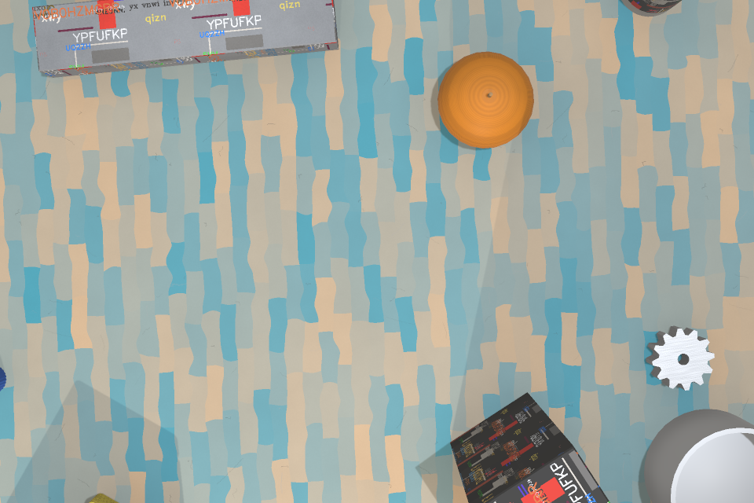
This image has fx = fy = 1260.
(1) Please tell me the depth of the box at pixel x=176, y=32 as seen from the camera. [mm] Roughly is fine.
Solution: about 807 mm
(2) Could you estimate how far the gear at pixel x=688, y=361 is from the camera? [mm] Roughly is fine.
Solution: about 828 mm
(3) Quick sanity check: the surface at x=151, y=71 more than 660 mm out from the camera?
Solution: yes
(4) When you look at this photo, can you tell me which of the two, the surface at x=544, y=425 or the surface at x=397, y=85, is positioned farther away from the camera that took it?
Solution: the surface at x=397, y=85
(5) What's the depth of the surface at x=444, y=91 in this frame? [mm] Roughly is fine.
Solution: about 802 mm
